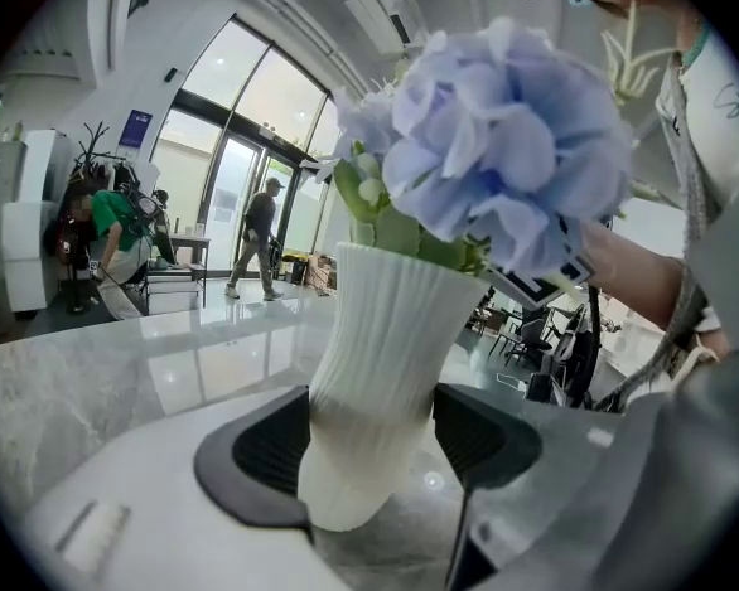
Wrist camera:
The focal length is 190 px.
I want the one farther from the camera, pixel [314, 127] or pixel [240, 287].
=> Pixel [314, 127].
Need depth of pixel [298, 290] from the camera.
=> Approx. 3.48 m.
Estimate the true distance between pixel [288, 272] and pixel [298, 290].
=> Approx. 0.59 m.
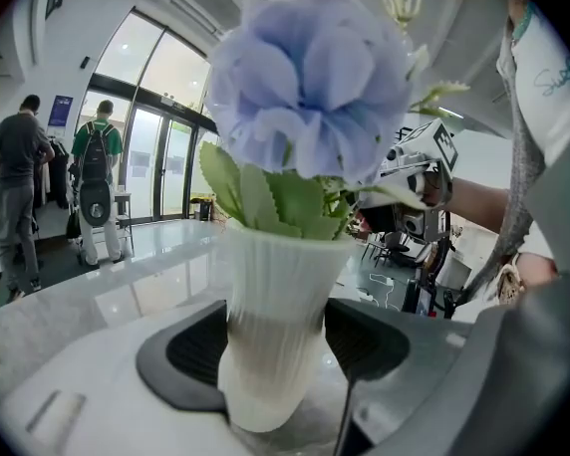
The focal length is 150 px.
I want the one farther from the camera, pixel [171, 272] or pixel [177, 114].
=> Pixel [177, 114].
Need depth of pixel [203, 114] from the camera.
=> Approx. 2.92 m.
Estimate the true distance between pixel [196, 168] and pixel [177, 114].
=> Approx. 1.39 m.
